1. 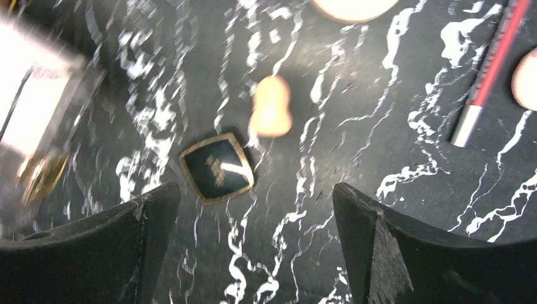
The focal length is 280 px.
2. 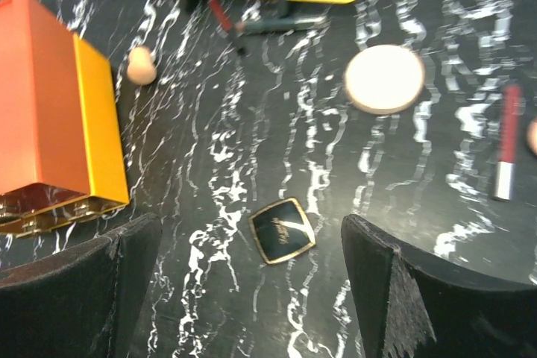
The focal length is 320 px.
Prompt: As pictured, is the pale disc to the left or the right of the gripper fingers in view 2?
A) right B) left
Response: A

